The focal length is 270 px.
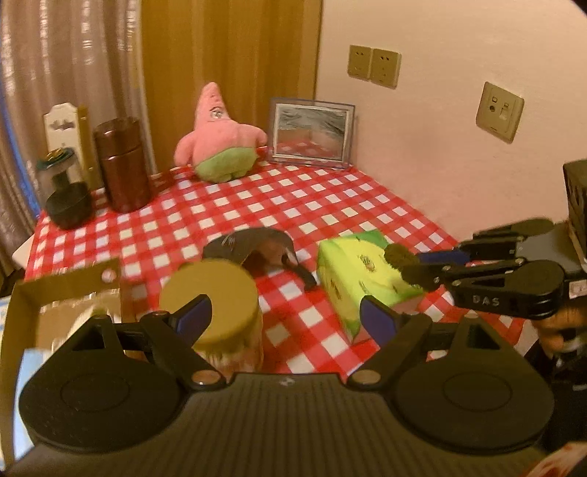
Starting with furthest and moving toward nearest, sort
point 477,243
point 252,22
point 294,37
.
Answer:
point 294,37 → point 252,22 → point 477,243

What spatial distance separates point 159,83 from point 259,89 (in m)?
0.277

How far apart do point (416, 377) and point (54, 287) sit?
18.93 inches

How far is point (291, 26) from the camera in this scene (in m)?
0.608

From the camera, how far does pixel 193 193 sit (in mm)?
600

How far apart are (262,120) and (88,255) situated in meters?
0.587

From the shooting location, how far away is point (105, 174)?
480 millimetres

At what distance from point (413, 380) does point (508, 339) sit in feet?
1.512

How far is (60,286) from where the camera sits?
1.042ft

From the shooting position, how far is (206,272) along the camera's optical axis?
256 millimetres

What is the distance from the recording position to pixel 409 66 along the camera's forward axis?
0.476 m

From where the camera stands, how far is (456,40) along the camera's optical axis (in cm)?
35.0

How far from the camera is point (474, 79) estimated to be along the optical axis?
35.9 centimetres

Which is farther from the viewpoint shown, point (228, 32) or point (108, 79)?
point (108, 79)

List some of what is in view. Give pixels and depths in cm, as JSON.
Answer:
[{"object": "scrunchie", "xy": [398, 256], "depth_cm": 23.9}, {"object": "yellow-green tissue pack", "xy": [361, 273], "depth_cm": 32.5}]

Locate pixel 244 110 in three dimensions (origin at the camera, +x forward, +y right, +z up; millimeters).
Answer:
(707, -120, 341)

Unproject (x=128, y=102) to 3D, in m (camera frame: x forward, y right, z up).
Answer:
(1.169, -0.849, 0.695)

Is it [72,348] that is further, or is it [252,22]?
[252,22]
